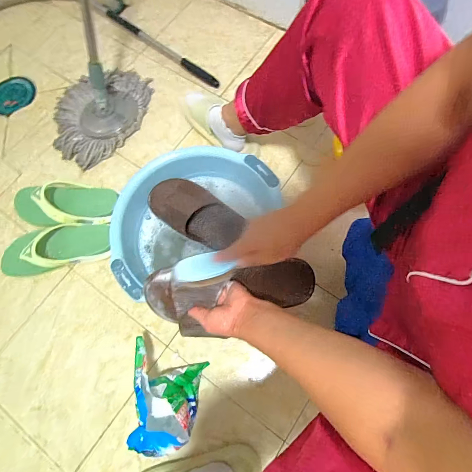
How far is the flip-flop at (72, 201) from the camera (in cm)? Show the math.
Endpoints: (13, 206), (118, 198)
Real size ≈ 26.2 cm
Size in pixels = √((118 - 13)² + (206 - 198)²) = 105 px
Focal length ≈ 300 px
Depth = focal length × real size / size in pixels = 300 × 26.2 / 105 = 74.9 cm
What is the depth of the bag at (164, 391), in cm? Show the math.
Endpoints: (138, 336), (162, 456)
Real size ≈ 24.0 cm
Size in pixels = √((162 - 138)² + (456 - 336)²) = 122 px
Depth = focal length × real size / size in pixels = 300 × 24.0 / 122 = 59.0 cm
